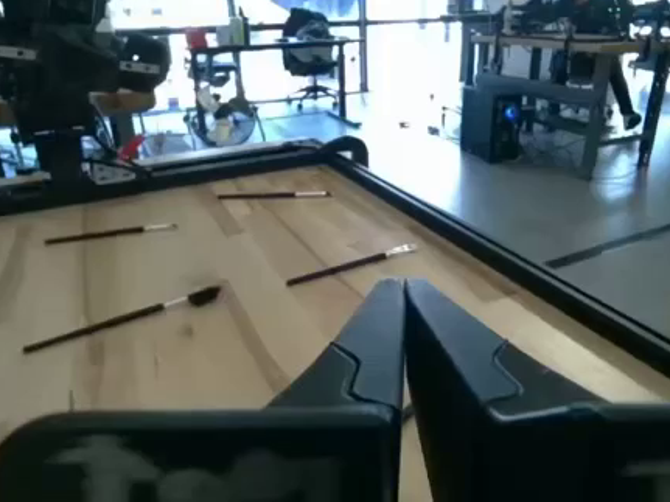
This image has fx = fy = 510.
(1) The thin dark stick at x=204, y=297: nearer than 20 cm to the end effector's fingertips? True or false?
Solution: false
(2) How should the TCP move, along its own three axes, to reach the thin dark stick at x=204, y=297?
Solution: left by 14.9 cm, down by 16.2 cm, forward by 29.1 cm
